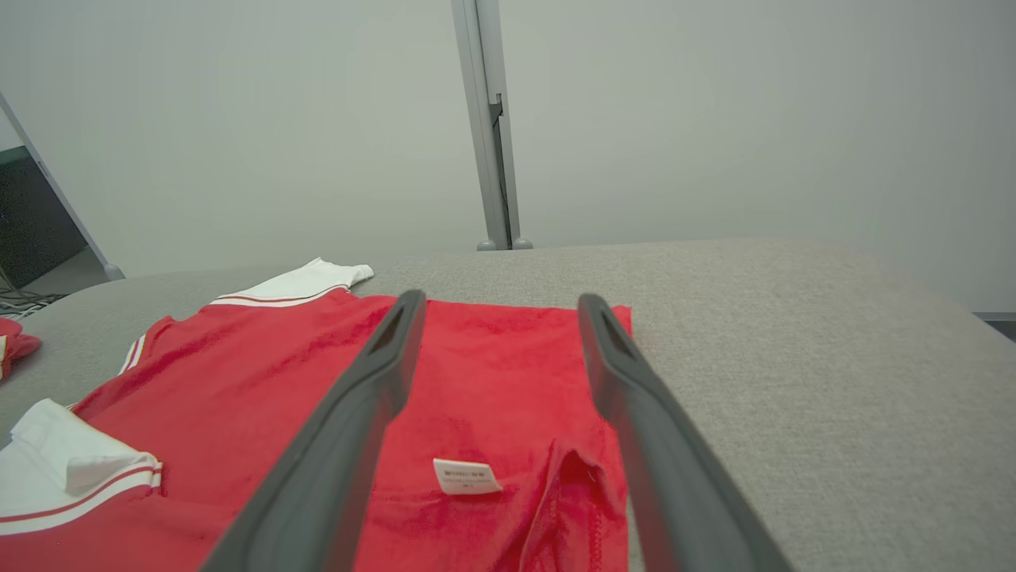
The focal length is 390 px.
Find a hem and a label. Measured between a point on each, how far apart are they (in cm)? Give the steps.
Hem: at (611, 521), depth ≈ 16.7 cm
Label: at (467, 476), depth ≈ 17.0 cm
Difference across the image ≈ 6.6 cm
Depth difference = 17.0 − 16.7 = 0.3 cm
Straight-line distance = √(difference across the image² + depth difference²) = √(6.6² + 0.3²) = 6.6 cm
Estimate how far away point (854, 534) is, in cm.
16.4
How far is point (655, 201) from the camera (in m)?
0.669
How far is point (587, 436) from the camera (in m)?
0.216
